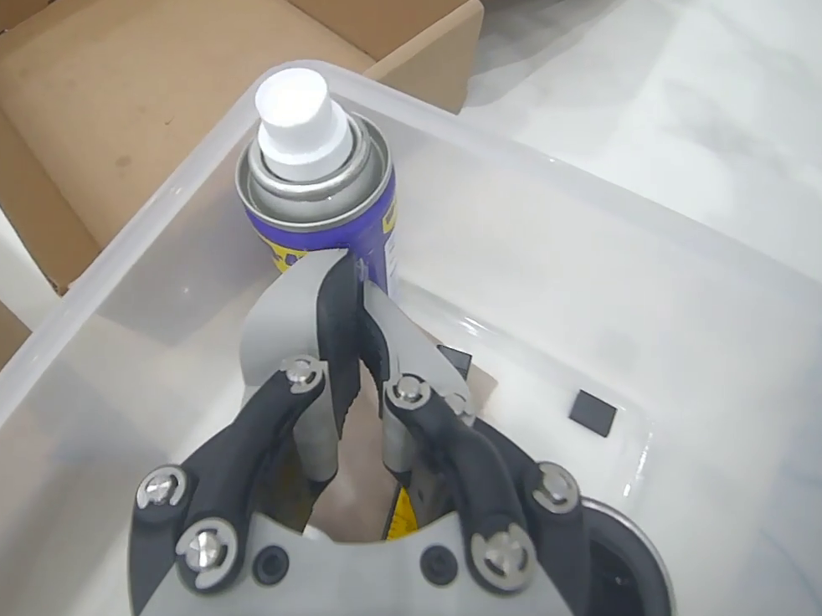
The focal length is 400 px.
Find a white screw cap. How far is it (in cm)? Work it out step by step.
Pixel: (305, 134)
Edge pixels: (289, 69), (313, 179)
Span in pixels = √((313 − 289)² + (179 − 69)²) = 113 px
True span ≈ 2.5 cm
Depth = focal length × true span ÷ span in pixels = 400 × 2.5 ÷ 113 = 8.8 cm
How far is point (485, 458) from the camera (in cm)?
7.2
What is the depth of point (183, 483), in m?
0.070
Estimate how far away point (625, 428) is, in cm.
16.7
